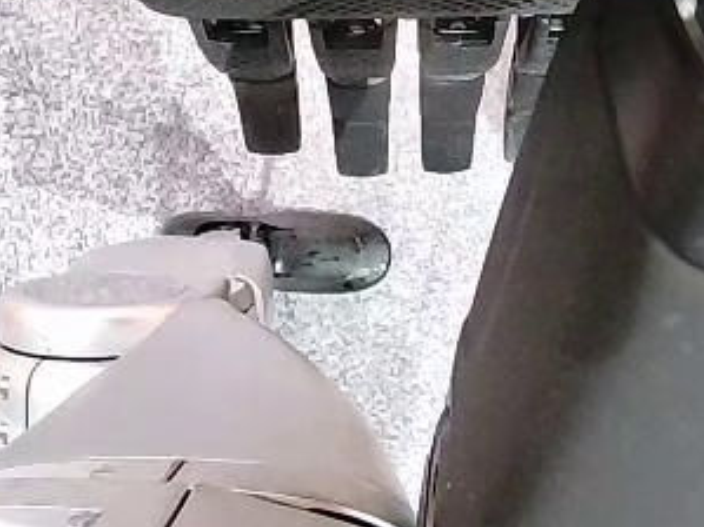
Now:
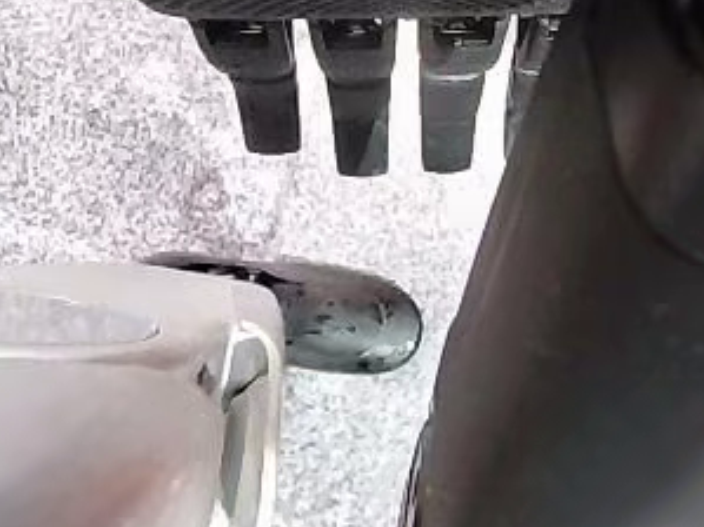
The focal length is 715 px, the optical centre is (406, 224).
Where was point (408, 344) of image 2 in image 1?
[382, 266]
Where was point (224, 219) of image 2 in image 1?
[225, 183]
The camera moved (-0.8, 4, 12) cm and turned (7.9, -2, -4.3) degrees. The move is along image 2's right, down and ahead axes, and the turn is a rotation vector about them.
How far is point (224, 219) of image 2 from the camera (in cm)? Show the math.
In image 1: (225, 183)
Lens distortion: small
With the camera's turn undone = (225, 183) rotated by (-7.9, 2, 4.3) degrees = (251, 269)
Disparity in y = 269 - 219 = 50 px
Pixels from centre = 269 - 224 = 45 px
Depth = (focal length × move down - pixels from centre × move ahead) / disparity = (715 × 4 - 45 × 12) / 50 = (2860 - 540) / 50 = 2320 / 50 = 46.4 cm
